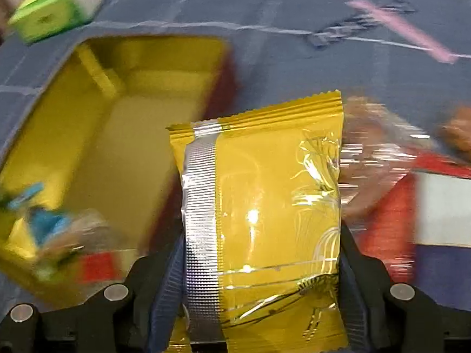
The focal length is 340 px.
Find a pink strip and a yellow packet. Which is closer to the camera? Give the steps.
Pink strip: pixel (387, 18), depth ≈ 32.3 cm
Yellow packet: pixel (261, 206), depth ≈ 10.7 cm
Depths: 10.7 < 32.3
Answer: yellow packet
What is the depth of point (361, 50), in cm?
30.2
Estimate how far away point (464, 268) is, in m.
0.15
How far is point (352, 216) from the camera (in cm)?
20.5
